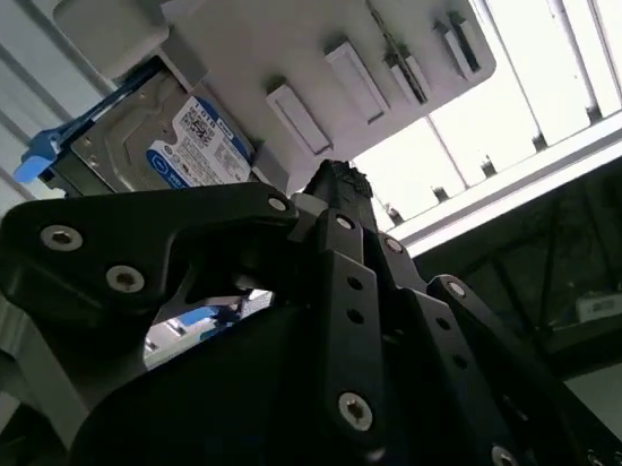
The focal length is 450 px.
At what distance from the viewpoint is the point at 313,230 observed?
4.61 inches

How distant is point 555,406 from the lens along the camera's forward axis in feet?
0.294

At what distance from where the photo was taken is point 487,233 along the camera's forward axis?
131.7 cm

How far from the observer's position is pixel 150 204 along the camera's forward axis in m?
0.090

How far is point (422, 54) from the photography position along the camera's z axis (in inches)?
11.08

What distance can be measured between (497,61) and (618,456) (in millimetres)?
267

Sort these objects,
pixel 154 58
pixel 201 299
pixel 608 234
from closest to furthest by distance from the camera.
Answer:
1. pixel 201 299
2. pixel 154 58
3. pixel 608 234

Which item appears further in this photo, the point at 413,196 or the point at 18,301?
the point at 413,196

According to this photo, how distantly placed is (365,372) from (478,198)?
309 millimetres

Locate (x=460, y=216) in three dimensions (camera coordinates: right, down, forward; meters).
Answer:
(0.121, -0.013, 0.361)

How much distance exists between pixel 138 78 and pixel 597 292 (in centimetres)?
157.9

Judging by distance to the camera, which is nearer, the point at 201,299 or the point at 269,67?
the point at 201,299

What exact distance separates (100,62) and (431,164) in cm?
24.4

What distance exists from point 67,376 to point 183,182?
0.165 m

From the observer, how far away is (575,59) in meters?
0.289

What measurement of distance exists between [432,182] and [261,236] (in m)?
0.261

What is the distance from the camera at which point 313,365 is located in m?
0.070

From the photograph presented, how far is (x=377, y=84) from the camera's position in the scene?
0.291 meters

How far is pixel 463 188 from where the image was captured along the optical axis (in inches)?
13.59

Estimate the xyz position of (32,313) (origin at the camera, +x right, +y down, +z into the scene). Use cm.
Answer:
(-4.2, 1.2, 6.7)

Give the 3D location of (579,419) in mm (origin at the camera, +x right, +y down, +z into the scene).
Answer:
(53, 37, 89)

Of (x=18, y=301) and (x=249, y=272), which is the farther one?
(x=249, y=272)

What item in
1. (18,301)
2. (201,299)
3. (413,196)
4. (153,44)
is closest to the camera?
(18,301)
